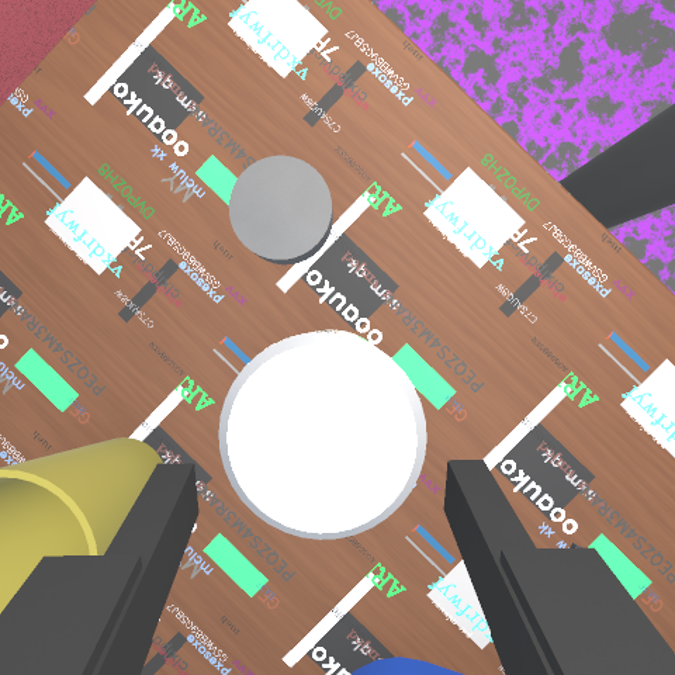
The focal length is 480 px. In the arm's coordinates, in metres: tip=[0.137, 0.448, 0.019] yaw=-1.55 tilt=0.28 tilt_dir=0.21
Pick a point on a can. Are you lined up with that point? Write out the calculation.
Can: pixel (322, 435)
Where the gripper would land: (324, 471)
Error right in the picture ≈ -0.001 m
Error up in the picture ≈ 0.012 m
Picture right, in the arm's axes = (cos(yaw), sin(yaw)) = (cos(-1.55), sin(-1.55)) = (0.021, -1.000)
Picture up, in the arm's axes = (-sin(yaw), cos(yaw)) = (1.000, 0.021)
Move = error right * picture right + error up * picture up = -0.001 * (0.021, -1.000) + 0.012 * (1.000, 0.021) = (0.012, 0.001) m
Target = tip + move = (0.137, 0.448) + (0.012, 0.001) = (0.149, 0.449) m
Length of the move = sqrt(0.012^2 + 0.001^2) = 0.012 m
Lined up (within 0.02 m)? 0.012 < 0.02, so yes
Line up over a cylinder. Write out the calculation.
Cylinder: pixel (281, 210)
Where the gripper would land: (324, 471)
Error right in the picture ≈ -0.026 m
Error up in the picture ≈ 0.112 m
Picture right, in the arm's axes = (cos(yaw), sin(yaw)) = (cos(-1.55), sin(-1.55)) = (0.021, -1.000)
Picture up, in the arm's axes = (-sin(yaw), cos(yaw)) = (1.000, 0.021)
Move = error right * picture right + error up * picture up = -0.026 * (0.021, -1.000) + 0.112 * (1.000, 0.021) = (0.111, 0.028) m
Target = tip + move = (0.137, 0.448) + (0.111, 0.028) = (0.248, 0.476) m
Length of the move = sqrt(0.111^2 + 0.028^2) = 0.114 m
Lined up already (within 0.02 m)? 0.114 >= 0.02, so no
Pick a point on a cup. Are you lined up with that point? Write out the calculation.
Cup: pixel (24, 526)
Where the gripper would land: (324, 471)
Error right in the picture ≈ -0.148 m
Error up in the picture ≈ -0.046 m
Picture right, in the arm's axes = (cos(yaw), sin(yaw)) = (cos(-1.55), sin(-1.55)) = (0.021, -1.000)
Picture up, in the arm's axes = (-sin(yaw), cos(yaw)) = (1.000, 0.021)
Move = error right * picture right + error up * picture up = -0.148 * (0.021, -1.000) + (-0.046) * (1.000, 0.021) = (-0.049, 0.147) m
Target = tip + move = (0.137, 0.448) + (-0.049, 0.147) = (0.088, 0.595) m
Length of the move = sqrt((-0.049)^2 + 0.147^2) = 0.155 m
Lined up (within 0.02 m)? 0.155 >= 0.02, so no
